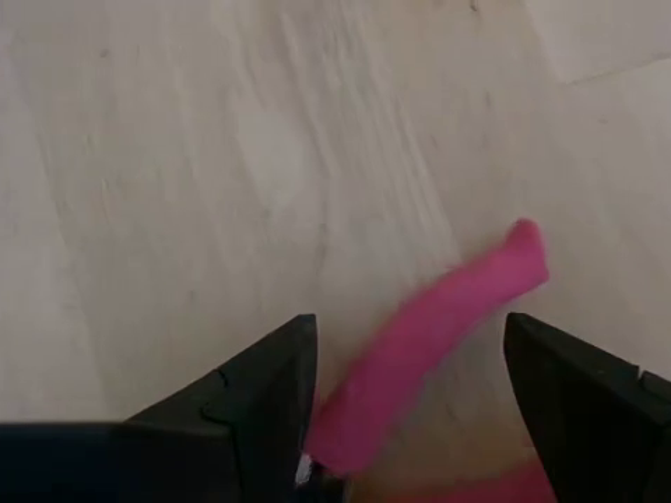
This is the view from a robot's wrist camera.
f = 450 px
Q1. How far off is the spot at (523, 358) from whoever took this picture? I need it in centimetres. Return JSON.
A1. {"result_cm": 9.3}

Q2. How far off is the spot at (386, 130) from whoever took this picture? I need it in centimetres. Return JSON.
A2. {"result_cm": 12.4}

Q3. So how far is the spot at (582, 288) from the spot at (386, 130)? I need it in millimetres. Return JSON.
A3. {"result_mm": 69}

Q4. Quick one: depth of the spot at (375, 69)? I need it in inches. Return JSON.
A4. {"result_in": 5.0}

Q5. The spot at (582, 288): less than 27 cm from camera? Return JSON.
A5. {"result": true}

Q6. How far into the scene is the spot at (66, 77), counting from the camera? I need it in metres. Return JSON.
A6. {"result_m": 0.123}

